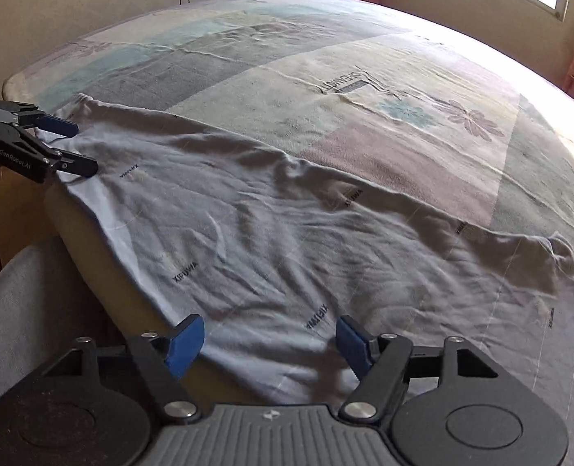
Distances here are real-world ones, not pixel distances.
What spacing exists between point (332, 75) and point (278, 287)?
1.104 feet

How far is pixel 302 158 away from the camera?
256 mm

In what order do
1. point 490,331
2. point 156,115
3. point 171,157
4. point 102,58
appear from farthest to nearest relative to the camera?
point 102,58 → point 156,115 → point 171,157 → point 490,331

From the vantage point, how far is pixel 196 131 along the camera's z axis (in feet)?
0.867

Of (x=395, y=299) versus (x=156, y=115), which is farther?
(x=156, y=115)

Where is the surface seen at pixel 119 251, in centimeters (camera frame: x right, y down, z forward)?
(-11.3, 1.1, 18.5)

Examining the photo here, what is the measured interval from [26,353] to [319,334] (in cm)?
22.2

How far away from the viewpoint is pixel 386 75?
1.351 feet

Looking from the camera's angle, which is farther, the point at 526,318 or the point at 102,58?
the point at 102,58

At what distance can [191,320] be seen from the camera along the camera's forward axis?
0.120 m

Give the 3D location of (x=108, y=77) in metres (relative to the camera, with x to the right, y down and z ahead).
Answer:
(-0.299, -0.272, 0.406)

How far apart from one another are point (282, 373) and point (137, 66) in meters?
0.522

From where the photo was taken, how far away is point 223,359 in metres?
0.146

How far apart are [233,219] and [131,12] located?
1783 millimetres

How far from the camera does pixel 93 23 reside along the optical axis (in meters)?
1.065

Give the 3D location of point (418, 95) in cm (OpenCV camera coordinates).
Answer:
(18.9, -19.8, 37.5)

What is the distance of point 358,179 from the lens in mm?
224

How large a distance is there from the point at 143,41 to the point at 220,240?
2.086 ft

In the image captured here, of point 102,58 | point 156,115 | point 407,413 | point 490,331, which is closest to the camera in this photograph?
point 407,413

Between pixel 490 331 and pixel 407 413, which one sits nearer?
pixel 407 413

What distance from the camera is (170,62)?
1.382 feet

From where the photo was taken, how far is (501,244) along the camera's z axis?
190 millimetres

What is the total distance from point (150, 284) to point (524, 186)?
376mm
